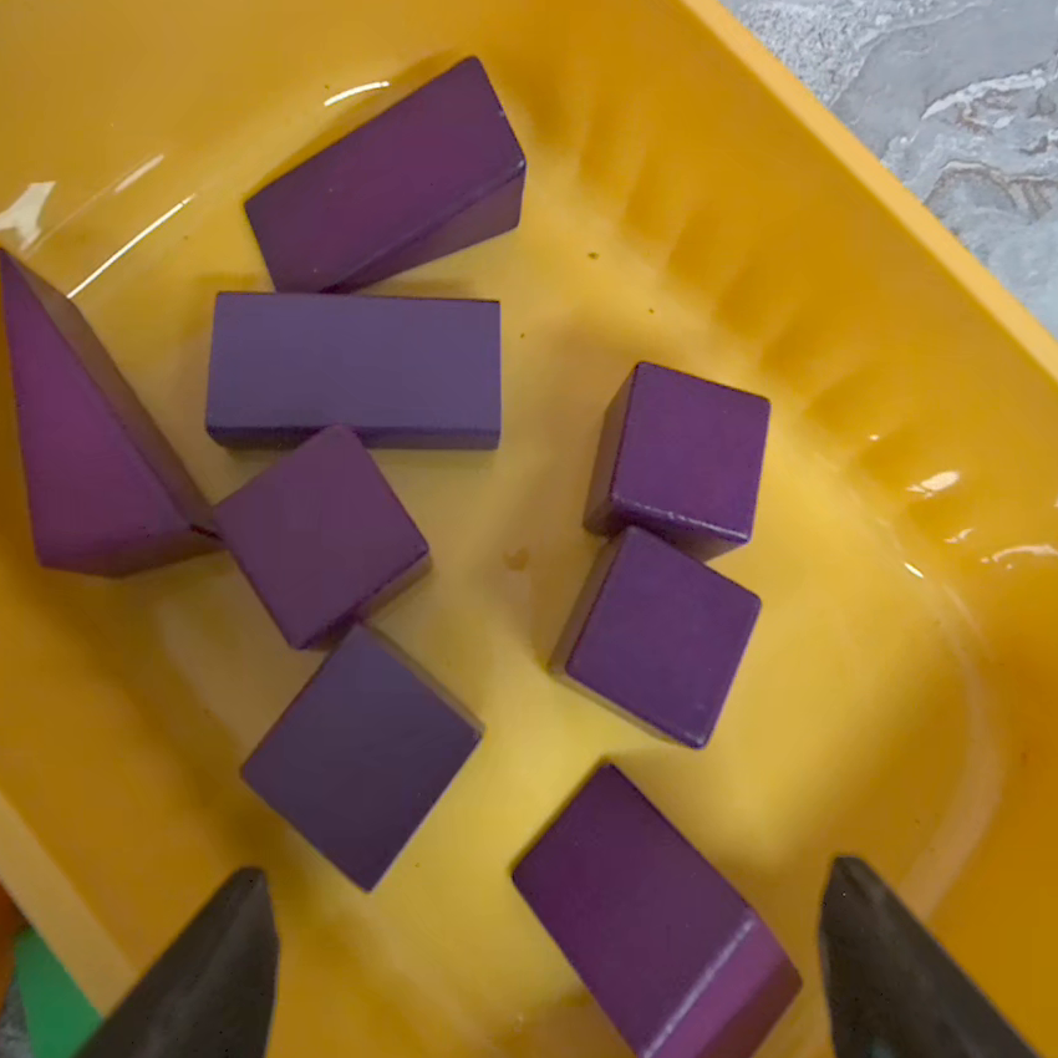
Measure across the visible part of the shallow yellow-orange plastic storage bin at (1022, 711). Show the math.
Physical size ≈ 16.2 cm
Edges: (91, 995), (947, 233)
Apparent size = √((947 − 91)² + (995 − 233)²) = 1146 px
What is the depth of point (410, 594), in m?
0.18
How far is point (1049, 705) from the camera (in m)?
0.17
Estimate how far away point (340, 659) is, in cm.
14.7
